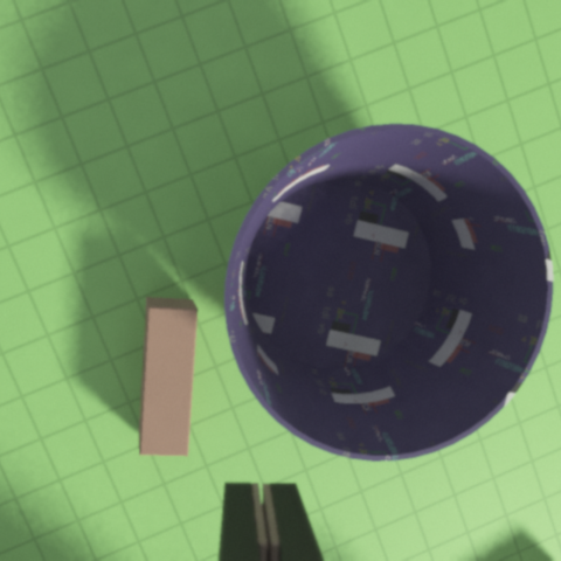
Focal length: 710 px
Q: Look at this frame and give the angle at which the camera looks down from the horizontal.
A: 76 degrees
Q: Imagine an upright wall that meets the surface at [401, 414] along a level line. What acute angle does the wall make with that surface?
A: 14 degrees
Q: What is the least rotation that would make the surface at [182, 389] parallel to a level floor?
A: 0 degrees
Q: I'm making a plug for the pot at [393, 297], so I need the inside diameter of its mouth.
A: 12.2 cm
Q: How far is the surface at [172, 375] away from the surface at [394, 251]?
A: 12.0 cm
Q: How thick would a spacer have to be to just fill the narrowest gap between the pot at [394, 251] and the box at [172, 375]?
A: 1.6 cm
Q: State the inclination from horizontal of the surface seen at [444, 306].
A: 76 degrees
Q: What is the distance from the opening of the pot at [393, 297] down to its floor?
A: 6.9 cm
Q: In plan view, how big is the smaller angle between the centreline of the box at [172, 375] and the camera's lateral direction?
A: 85 degrees
